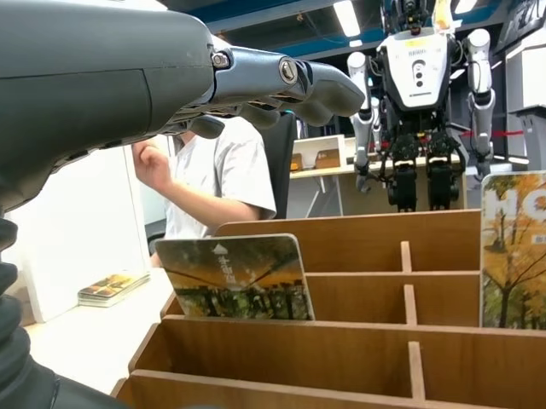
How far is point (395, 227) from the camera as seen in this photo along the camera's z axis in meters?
0.162

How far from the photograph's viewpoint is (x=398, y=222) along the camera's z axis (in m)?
0.162

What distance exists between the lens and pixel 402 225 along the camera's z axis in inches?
6.35

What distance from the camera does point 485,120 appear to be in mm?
1963
